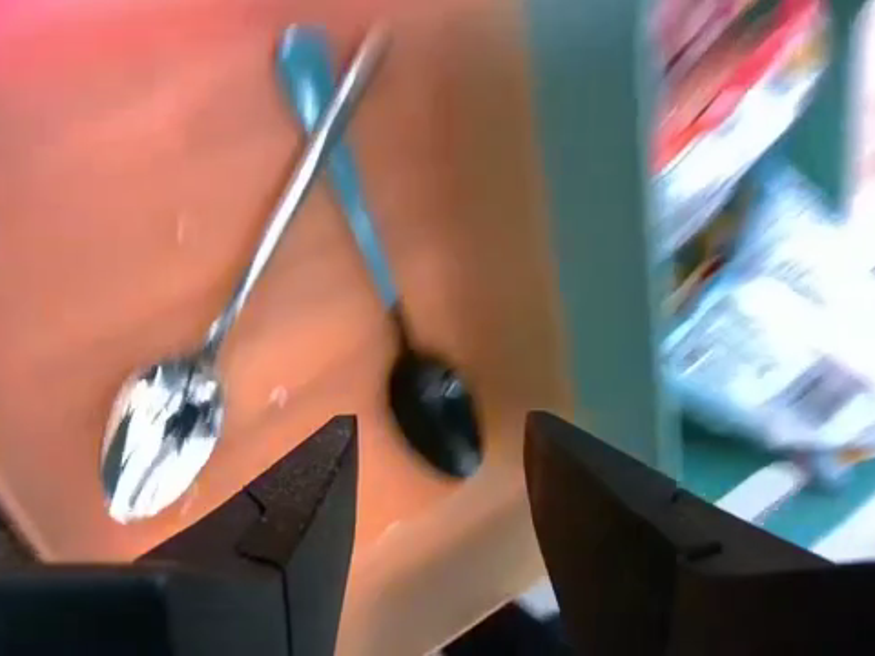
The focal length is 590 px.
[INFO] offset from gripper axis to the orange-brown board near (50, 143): Left: 12.1 centimetres, then up: 4.9 centimetres
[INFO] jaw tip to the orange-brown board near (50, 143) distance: 16.7 centimetres
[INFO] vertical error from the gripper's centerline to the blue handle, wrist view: Up: 7.8 centimetres
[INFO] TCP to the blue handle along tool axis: 14.5 centimetres
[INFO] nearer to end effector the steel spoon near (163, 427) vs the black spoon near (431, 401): The steel spoon
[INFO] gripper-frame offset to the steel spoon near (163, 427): Left: 9.5 centimetres, then down: 5.3 centimetres, then forward: 9.8 centimetres
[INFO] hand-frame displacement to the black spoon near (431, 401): Right: 0.9 centimetres, then down: 7.0 centimetres, then forward: 15.4 centimetres
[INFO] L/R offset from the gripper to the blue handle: Left: 4.2 centimetres
